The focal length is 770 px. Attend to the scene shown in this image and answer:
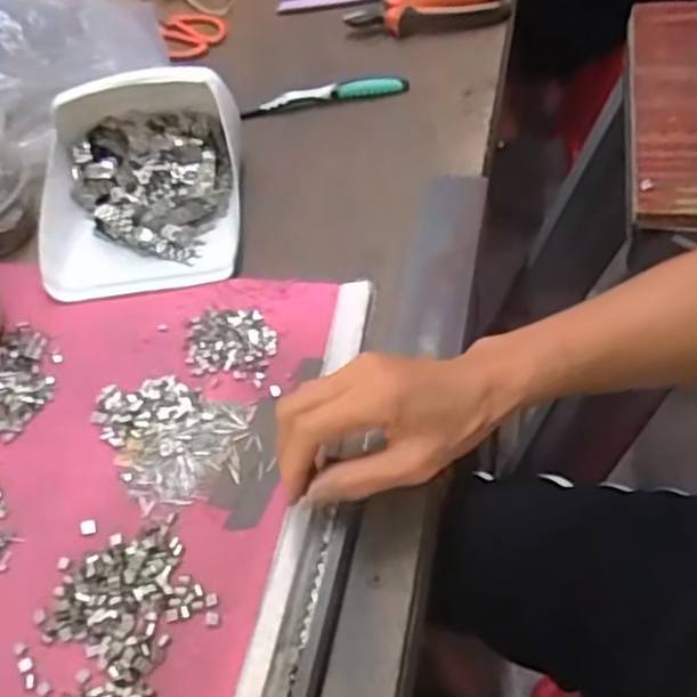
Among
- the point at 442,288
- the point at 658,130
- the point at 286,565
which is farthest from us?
the point at 658,130

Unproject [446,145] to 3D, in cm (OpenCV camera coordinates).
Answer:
(8.0, -16.6, 62.9)

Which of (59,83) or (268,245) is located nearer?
(268,245)

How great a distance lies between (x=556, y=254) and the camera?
1034 mm

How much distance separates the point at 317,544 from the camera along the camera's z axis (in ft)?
1.333

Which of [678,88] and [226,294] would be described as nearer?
[226,294]

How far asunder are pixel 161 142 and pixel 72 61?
177 mm

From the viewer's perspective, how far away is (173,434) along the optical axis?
0.481m

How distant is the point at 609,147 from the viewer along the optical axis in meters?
0.868

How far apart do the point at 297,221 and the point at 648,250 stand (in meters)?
0.288

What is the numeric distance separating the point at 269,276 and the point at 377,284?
3.05 inches

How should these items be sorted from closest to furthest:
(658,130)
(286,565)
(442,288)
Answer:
(286,565), (442,288), (658,130)

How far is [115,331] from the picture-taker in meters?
0.541

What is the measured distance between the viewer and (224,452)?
1.547ft

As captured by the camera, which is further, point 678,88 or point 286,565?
point 678,88

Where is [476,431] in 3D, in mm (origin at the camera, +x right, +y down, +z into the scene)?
(67, 44, 407)

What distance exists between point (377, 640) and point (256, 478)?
0.382ft

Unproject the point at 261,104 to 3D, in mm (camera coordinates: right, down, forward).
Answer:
(-77, -216, 679)

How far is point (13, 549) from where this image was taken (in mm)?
449

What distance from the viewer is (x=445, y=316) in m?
0.520

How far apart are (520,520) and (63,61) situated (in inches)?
22.38

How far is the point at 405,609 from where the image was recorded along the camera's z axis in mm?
413

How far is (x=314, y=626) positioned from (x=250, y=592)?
0.155 ft
